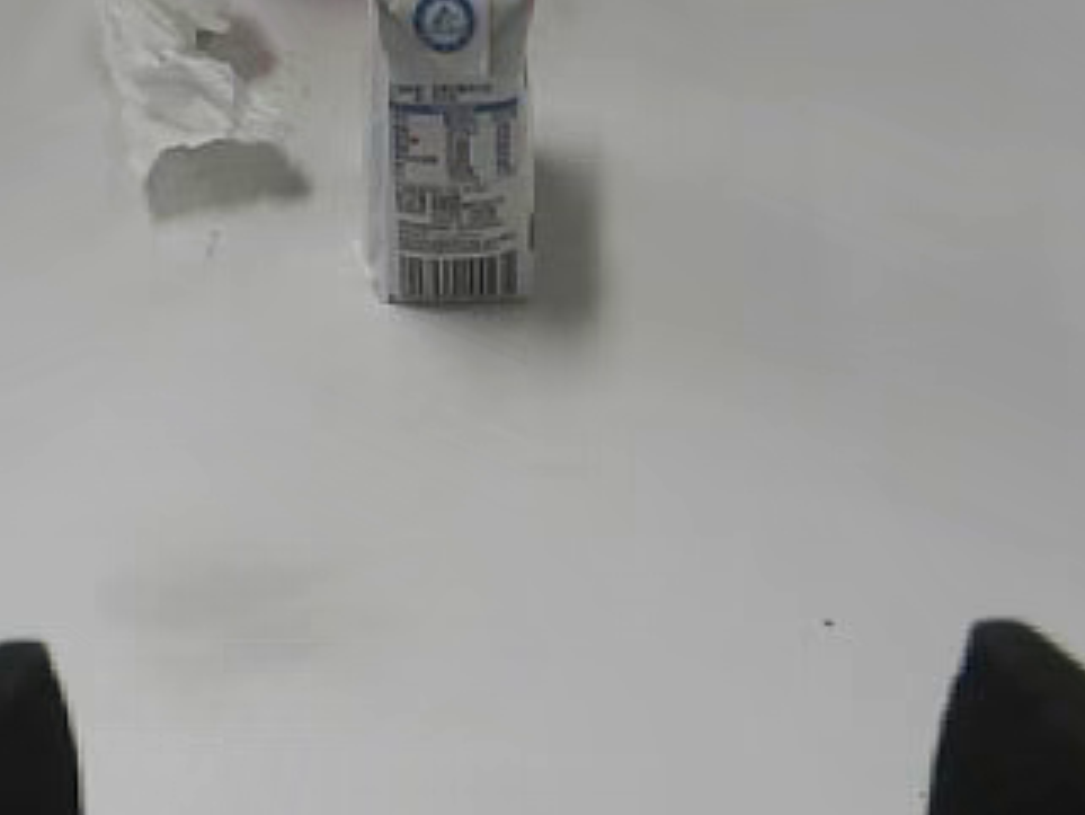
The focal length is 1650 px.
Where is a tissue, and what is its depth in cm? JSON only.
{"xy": [184, 96], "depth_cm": 46.0}
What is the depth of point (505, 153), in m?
0.398
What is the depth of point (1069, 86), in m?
0.505
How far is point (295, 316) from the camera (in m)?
0.439
